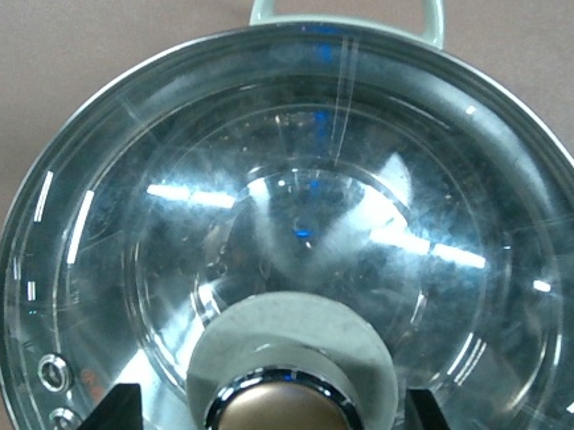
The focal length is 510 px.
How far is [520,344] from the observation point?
0.188m

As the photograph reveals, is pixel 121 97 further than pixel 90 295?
No

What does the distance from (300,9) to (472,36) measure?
0.331ft

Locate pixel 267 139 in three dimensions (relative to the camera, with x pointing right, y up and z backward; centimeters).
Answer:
(-0.7, 2.8, -19.4)

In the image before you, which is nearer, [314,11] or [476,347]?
[476,347]

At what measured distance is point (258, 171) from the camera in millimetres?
199

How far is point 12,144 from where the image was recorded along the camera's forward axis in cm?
32.7

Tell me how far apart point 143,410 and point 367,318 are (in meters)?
0.093

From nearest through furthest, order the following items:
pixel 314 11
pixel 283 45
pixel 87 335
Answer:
pixel 283 45 → pixel 87 335 → pixel 314 11

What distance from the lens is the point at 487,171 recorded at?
0.179m

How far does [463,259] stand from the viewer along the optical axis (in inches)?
7.66

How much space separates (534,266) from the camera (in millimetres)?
180

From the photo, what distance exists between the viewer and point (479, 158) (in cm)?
17.8

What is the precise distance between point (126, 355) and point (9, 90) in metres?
0.208

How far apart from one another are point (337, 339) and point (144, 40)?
23.3 centimetres

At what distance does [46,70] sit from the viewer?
1.043 ft

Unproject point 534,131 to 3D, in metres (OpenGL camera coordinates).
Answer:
(0.080, 0.027, -0.162)

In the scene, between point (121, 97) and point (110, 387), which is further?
point (110, 387)

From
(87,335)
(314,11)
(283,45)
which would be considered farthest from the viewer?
(314,11)

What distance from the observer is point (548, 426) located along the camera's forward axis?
183mm

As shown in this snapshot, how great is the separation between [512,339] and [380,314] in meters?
0.051

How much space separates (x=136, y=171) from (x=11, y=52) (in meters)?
0.188

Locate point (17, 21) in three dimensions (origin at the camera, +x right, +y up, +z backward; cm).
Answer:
(-16.2, 11.6, -31.5)
